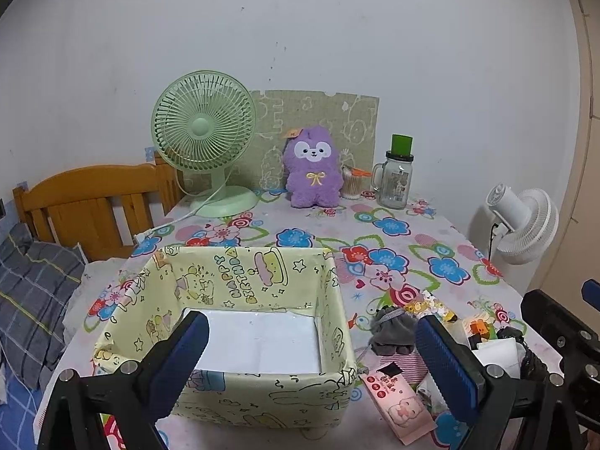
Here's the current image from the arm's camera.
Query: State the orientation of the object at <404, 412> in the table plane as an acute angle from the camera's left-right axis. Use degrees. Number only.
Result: 69
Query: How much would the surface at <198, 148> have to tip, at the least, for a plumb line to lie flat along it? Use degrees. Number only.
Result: 17
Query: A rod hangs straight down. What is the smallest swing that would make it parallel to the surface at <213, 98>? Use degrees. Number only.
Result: 8
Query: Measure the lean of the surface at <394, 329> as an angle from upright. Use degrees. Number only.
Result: 76
